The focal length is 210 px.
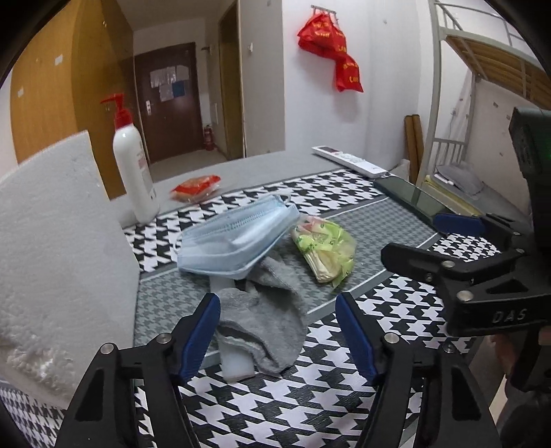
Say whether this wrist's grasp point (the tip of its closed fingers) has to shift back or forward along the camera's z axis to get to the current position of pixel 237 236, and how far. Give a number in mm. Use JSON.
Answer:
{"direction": "forward", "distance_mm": 21}

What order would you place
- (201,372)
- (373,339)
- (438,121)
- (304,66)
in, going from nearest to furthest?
(373,339) < (201,372) < (304,66) < (438,121)

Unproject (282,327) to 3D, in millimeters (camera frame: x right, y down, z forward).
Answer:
(4, 67, 153)

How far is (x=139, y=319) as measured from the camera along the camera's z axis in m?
0.16

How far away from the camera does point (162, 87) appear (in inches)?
94.17

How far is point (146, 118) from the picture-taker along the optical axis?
2574mm

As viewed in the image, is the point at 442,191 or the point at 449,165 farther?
the point at 449,165

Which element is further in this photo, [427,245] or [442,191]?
[442,191]

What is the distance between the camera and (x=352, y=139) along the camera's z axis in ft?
4.79

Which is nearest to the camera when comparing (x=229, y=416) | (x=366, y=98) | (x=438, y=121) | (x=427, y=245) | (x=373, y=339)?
(x=373, y=339)

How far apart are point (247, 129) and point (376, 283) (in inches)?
77.83

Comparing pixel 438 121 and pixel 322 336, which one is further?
pixel 438 121

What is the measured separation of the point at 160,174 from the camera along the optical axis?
2.58 m

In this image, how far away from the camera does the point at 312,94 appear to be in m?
1.12

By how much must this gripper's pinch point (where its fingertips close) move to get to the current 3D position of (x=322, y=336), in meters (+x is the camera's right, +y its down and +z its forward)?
(0.035, 0.039, 0.018)

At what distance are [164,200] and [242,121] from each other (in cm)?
182.2

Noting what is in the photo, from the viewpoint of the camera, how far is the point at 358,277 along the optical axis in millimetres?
192

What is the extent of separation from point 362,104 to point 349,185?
1453 mm

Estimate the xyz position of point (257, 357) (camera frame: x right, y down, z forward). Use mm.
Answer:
(-13, 77, 124)

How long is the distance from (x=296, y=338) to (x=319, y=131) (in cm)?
144.9

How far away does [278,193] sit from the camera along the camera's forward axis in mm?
324

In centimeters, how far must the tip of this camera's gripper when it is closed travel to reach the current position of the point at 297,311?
2.7

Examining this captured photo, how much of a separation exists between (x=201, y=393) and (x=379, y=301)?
16.3 centimetres

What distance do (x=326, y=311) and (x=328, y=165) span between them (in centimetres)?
34.4

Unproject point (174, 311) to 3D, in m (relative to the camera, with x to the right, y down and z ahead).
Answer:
(-0.093, 0.064, 0.167)

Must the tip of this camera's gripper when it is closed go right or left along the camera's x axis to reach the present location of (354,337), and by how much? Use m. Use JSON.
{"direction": "right", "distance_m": 0.034}

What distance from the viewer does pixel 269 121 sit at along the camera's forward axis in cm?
135.5
